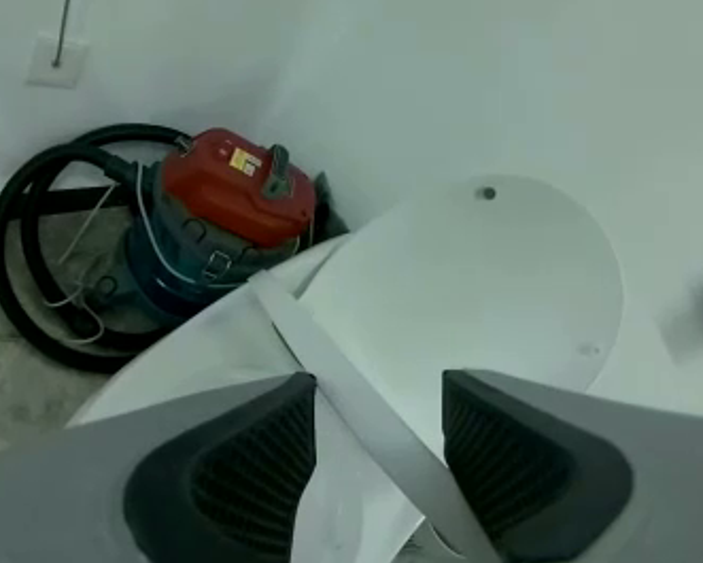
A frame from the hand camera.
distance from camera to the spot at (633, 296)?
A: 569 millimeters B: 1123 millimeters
A
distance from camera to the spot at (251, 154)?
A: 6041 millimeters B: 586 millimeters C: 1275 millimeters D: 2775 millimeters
B
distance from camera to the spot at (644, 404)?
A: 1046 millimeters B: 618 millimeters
B
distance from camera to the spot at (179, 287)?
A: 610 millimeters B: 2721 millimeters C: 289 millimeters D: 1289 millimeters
A
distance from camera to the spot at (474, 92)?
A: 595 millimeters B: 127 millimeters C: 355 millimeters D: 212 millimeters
A
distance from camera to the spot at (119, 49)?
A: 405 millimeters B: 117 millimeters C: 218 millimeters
A
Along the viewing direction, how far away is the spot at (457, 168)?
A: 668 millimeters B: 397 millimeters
A
